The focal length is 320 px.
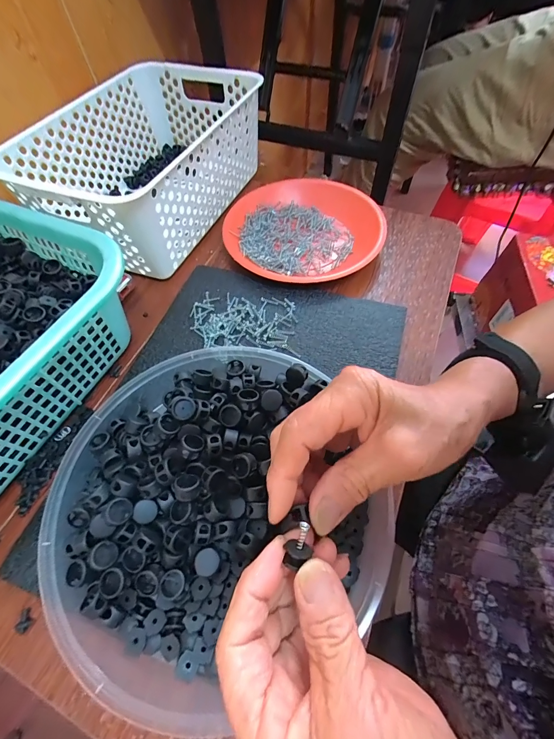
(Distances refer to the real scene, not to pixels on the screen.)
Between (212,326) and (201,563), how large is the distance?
0.696ft

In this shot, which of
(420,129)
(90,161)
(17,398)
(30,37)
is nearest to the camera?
(17,398)

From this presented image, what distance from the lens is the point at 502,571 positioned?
0.829 feet

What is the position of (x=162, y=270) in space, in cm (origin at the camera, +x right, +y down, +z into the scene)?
(-13.5, -11.7, 37.5)

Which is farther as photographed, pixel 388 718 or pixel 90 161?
pixel 90 161

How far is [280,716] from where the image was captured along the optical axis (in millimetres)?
117

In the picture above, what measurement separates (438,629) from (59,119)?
55.1 cm

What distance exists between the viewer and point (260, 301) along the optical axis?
0.351m

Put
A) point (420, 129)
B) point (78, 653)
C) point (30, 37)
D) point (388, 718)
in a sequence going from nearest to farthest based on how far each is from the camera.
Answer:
point (388, 718) → point (78, 653) → point (30, 37) → point (420, 129)

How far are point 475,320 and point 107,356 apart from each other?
0.610 meters

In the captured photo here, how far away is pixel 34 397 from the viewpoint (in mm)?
244

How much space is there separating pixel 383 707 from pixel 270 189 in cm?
48.3

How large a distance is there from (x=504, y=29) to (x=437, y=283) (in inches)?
21.48

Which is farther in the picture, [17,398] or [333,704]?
[17,398]

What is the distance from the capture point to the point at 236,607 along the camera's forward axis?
0.136m

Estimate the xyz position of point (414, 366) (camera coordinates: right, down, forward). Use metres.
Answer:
(0.139, -0.003, 0.322)

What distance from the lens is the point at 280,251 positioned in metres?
0.393

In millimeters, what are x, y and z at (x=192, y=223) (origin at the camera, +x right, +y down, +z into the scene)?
(-101, -175, 381)

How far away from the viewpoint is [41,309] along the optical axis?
27.5 cm

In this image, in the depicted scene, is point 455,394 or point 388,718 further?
point 455,394

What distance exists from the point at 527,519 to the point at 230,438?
0.833 feet

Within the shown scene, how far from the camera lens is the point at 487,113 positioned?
536 millimetres

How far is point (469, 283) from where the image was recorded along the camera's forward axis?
0.817 meters
